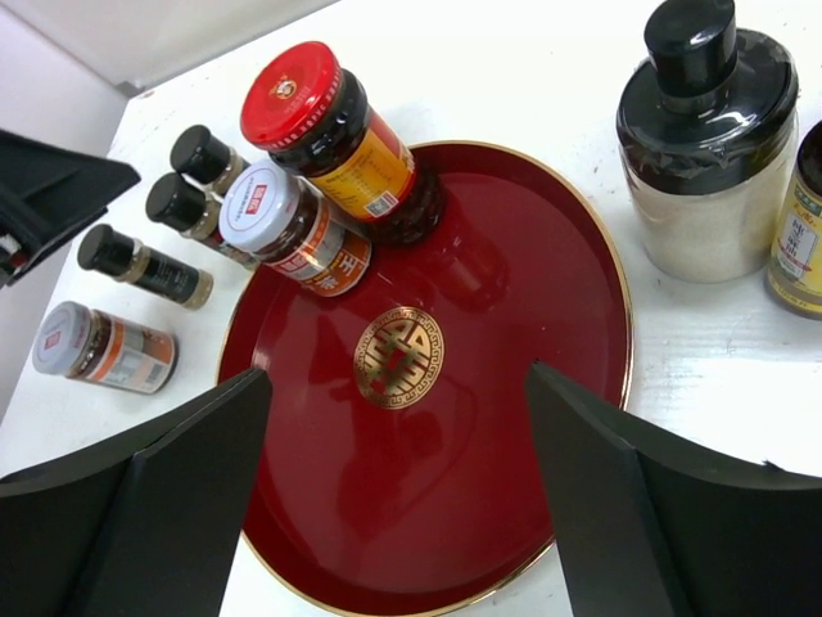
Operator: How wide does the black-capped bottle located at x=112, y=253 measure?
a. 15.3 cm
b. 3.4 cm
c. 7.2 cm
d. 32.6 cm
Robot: b. 3.4 cm
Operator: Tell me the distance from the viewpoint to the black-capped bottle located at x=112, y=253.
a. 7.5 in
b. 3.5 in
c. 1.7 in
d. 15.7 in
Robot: d. 15.7 in
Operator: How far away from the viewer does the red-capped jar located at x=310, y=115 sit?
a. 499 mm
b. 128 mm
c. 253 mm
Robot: c. 253 mm
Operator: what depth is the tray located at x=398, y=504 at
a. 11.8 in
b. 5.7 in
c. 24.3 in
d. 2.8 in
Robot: a. 11.8 in
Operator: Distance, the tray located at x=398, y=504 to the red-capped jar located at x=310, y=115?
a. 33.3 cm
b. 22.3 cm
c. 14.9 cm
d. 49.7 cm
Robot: b. 22.3 cm
